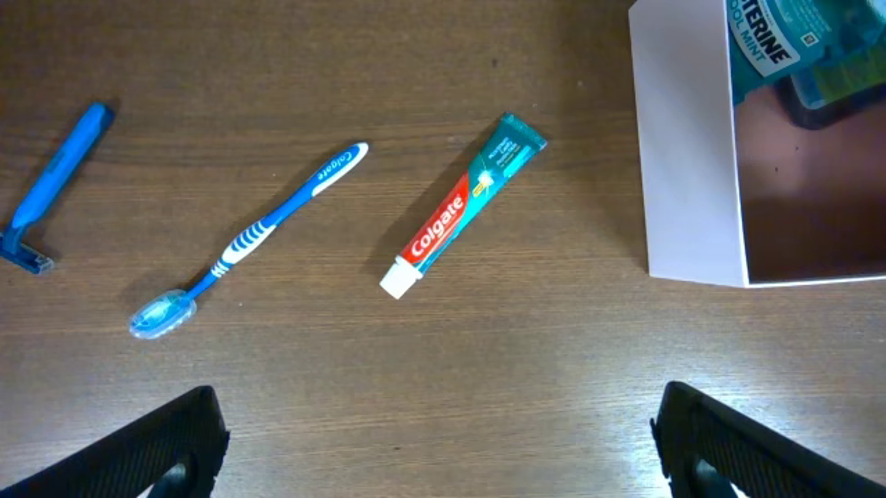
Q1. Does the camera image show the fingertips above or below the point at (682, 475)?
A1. above

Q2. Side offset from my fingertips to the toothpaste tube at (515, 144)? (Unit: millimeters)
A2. 48 millimetres to the right

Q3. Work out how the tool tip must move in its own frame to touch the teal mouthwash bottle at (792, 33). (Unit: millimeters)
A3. 167 millimetres to the right, 71 millimetres up, 166 millimetres forward

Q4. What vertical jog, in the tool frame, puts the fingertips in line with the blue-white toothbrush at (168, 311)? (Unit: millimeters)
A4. 86 millimetres down

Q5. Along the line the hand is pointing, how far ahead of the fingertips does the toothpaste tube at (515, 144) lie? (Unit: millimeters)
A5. 229 millimetres

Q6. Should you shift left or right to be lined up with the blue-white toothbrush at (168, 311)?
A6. left

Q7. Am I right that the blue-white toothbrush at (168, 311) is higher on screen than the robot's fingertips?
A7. yes

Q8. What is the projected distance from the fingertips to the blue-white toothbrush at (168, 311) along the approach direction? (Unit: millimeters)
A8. 163 millimetres

